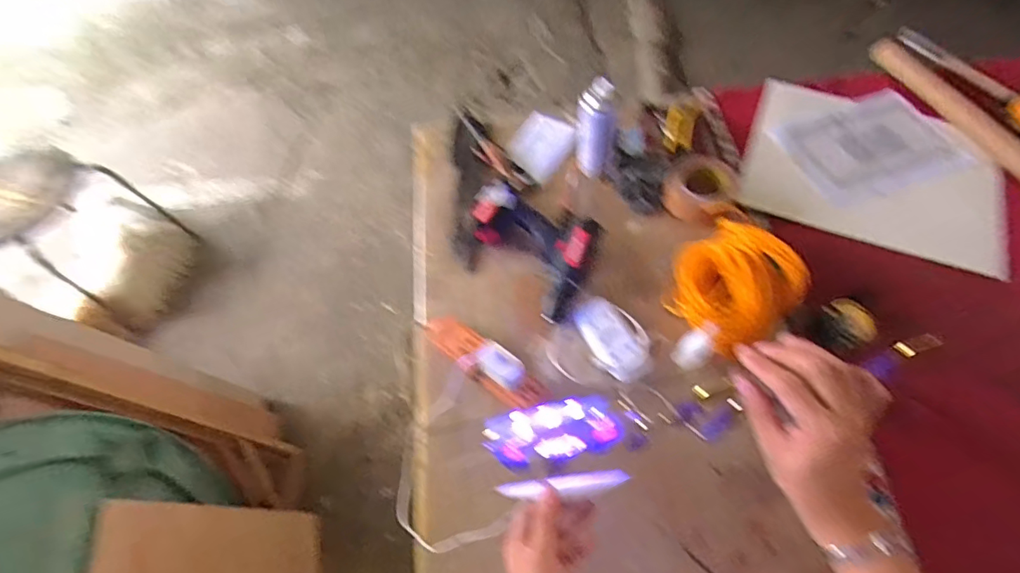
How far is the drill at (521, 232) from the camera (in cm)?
83.7
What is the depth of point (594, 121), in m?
0.857
